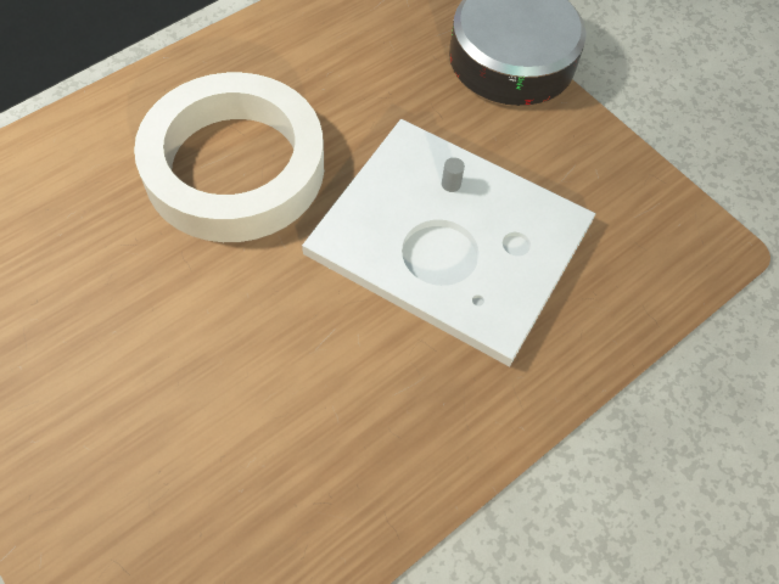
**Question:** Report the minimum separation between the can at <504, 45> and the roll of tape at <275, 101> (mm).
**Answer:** 103 millimetres

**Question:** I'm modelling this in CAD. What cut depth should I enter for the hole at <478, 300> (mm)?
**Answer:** 3 millimetres

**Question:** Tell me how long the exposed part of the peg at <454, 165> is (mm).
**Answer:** 18 millimetres

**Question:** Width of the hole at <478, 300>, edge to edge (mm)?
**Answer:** 7 millimetres

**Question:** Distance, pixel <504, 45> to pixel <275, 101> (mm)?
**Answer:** 146 millimetres

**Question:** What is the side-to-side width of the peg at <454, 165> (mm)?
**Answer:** 12 millimetres

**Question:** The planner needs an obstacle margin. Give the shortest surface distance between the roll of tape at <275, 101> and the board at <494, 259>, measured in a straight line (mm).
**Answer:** 15 millimetres

